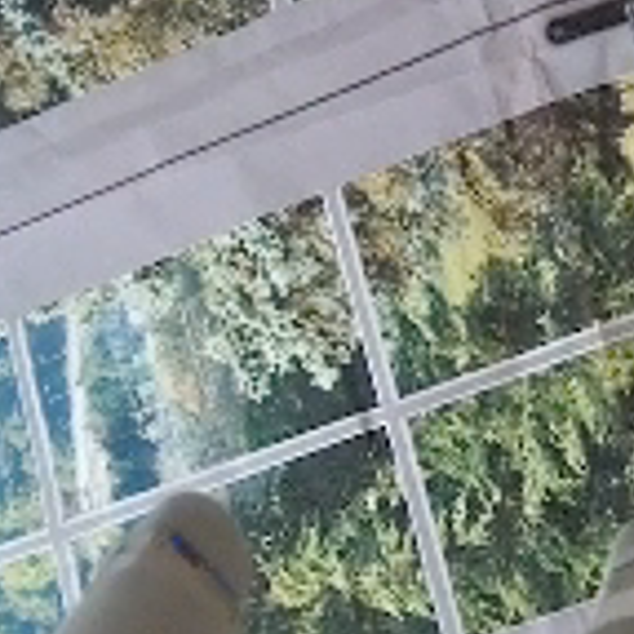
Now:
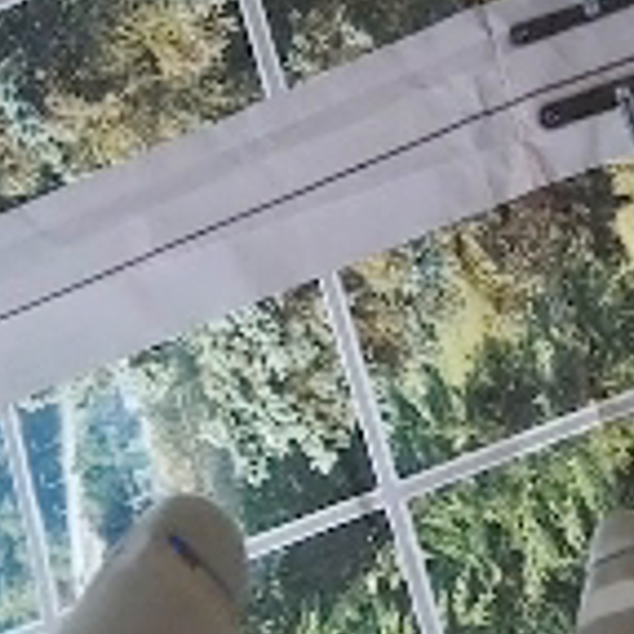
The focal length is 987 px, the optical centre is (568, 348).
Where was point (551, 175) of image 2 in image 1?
[559, 90]
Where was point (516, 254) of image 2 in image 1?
[521, 173]
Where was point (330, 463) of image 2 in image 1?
[331, 379]
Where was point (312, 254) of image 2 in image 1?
[316, 170]
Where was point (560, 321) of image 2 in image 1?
[565, 241]
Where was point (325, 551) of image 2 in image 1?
[326, 467]
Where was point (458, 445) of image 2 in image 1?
[460, 365]
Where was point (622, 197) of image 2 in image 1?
[630, 114]
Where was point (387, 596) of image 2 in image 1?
[387, 514]
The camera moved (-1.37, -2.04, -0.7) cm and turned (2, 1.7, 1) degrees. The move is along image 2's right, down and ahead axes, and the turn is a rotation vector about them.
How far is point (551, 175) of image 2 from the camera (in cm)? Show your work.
Same point in image 1: (559, 90)
Lens distortion: small, but non-square pixels can throw off triangulation
Depth by eye: about 53.1 cm
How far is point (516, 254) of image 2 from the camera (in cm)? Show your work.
Same point in image 1: (521, 173)
Lens distortion: small, but non-square pixels can throw off triangulation
Depth by eye: about 52.9 cm
